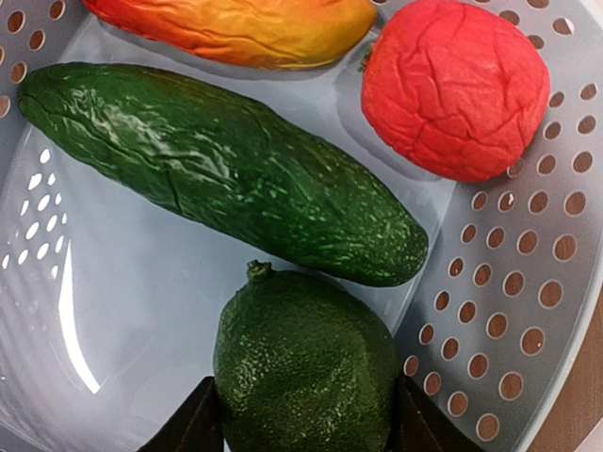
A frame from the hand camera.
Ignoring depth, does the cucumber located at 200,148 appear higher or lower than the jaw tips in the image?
Higher.
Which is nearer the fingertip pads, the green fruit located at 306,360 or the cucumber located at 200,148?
The green fruit.
